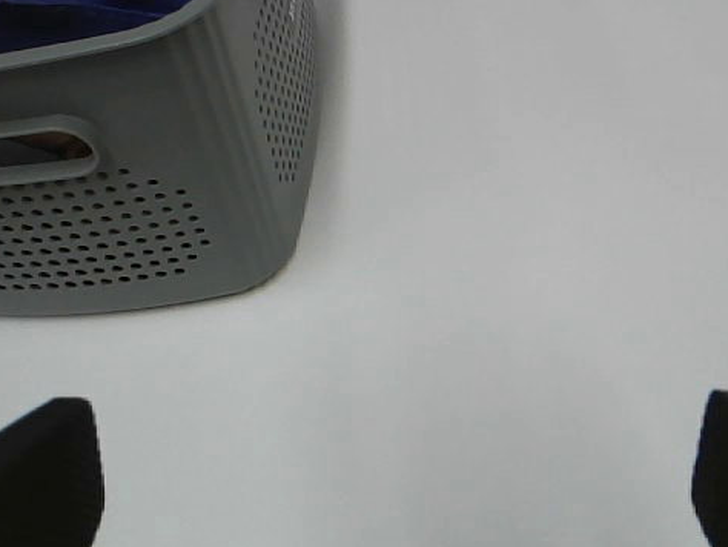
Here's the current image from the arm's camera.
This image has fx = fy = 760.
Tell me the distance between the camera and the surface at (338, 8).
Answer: 64.3 centimeters
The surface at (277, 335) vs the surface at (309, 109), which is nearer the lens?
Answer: the surface at (277, 335)
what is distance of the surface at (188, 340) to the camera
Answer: 44.7 centimeters
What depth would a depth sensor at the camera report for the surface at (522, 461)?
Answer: 37.3 centimeters
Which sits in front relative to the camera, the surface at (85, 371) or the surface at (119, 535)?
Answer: the surface at (119, 535)
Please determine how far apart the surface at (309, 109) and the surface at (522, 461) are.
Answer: 27.8 centimeters
